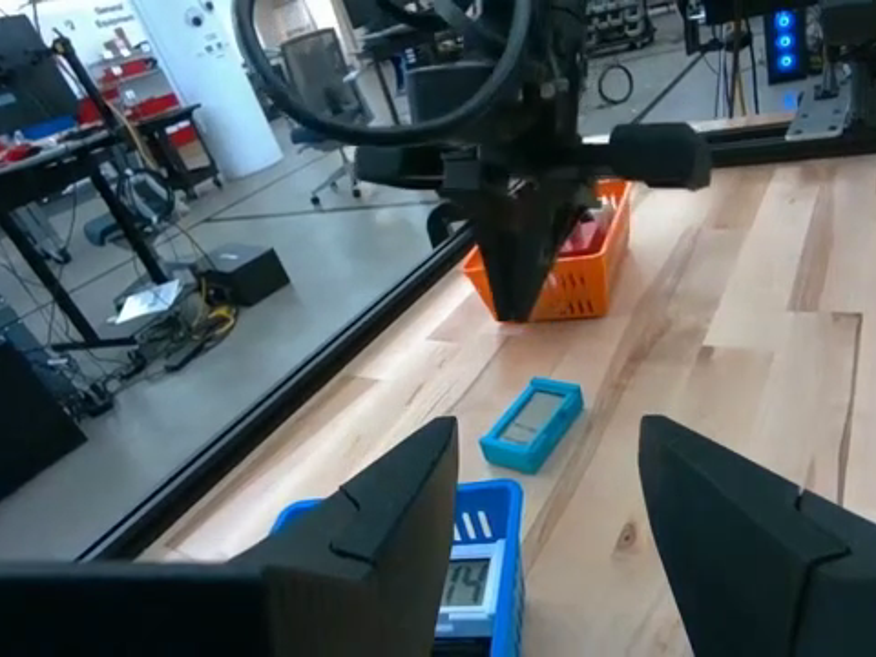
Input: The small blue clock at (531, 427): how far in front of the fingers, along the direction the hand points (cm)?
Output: about 20.4 cm
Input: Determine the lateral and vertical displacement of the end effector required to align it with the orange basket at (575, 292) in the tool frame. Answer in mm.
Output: 46 mm to the right / 65 mm down
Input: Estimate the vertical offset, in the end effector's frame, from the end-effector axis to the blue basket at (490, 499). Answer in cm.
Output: 9.3 cm down
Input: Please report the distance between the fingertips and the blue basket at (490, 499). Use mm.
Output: about 145 mm
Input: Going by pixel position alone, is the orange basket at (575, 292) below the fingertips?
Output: no
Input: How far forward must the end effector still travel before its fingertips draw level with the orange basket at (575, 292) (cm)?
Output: about 32.4 cm
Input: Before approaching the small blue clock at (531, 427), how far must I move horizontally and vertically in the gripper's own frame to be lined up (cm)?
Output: 0.8 cm to the right / 11.1 cm down
